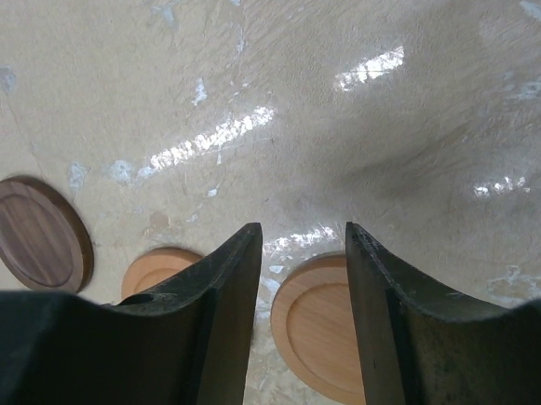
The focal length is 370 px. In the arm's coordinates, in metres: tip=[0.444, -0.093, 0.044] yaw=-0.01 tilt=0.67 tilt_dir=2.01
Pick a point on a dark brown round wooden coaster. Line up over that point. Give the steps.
Dark brown round wooden coaster: pixel (47, 249)
Where the gripper would land: (322, 208)
Gap right in the picture ~ -0.192 m
Gap up in the picture ~ -0.050 m
Picture right, in the arm's axes = (cos(yaw), sin(yaw)) = (cos(-0.01), sin(-0.01)) = (1.000, -0.010)
Picture up, in the arm's axes = (-sin(yaw), cos(yaw)) = (0.010, 1.000)
Move = gap right * picture right + gap up * picture up = -0.192 * (1.000, -0.010) + (-0.050) * (0.010, 1.000) = (-0.193, -0.048) m
Target = tip + move = (0.444, -0.093) + (-0.193, -0.048) = (0.251, -0.141) m
Distance to move = sqrt((-0.193)**2 + (-0.048)**2) = 0.199 m
Lined up to begin with (within 0.02 m)? 0.199 >= 0.02, so no
